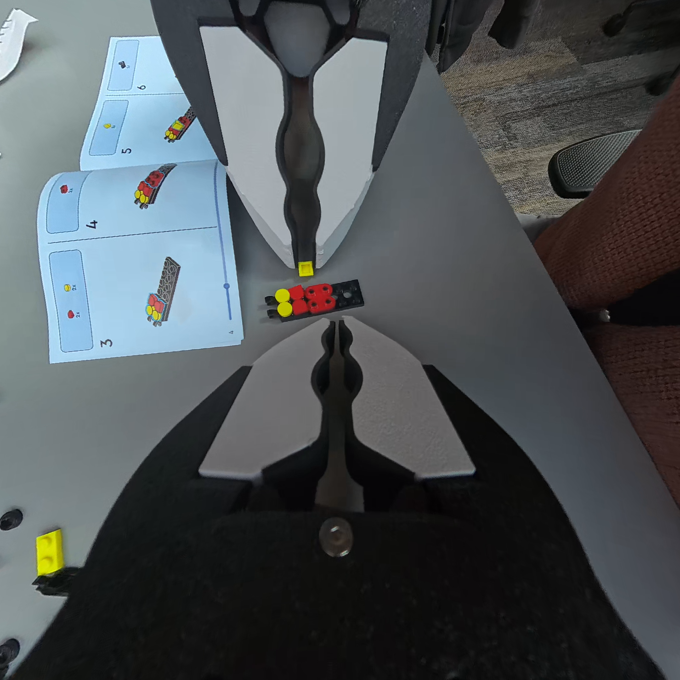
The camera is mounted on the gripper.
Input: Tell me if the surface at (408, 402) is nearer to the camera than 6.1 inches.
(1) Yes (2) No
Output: (1) Yes
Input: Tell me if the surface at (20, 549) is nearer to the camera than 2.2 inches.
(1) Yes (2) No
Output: (2) No
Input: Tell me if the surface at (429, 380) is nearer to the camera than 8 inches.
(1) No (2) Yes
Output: (2) Yes
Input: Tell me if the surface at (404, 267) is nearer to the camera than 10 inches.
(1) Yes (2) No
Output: (1) Yes
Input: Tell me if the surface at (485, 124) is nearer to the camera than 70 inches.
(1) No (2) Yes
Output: (2) Yes
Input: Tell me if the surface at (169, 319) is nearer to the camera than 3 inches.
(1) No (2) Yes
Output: (1) No
